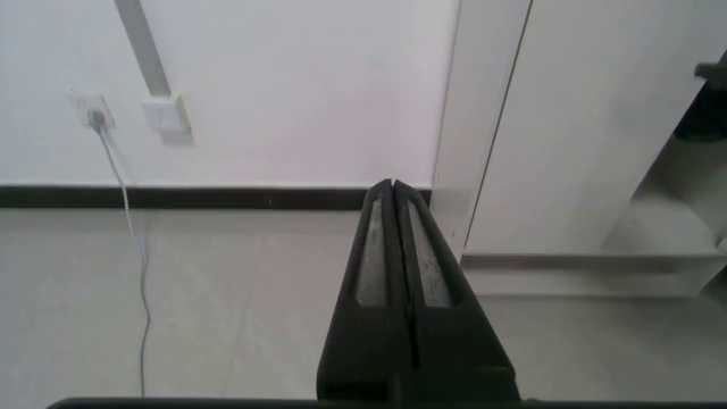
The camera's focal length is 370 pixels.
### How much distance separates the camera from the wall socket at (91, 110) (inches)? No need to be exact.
around 27 in

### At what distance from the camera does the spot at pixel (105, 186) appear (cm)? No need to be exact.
around 78 cm

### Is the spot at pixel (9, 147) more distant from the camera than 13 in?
yes

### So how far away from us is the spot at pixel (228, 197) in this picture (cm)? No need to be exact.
around 79 cm

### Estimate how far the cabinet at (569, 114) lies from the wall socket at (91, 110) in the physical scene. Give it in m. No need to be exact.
around 0.79 m

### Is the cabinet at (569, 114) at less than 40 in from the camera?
yes

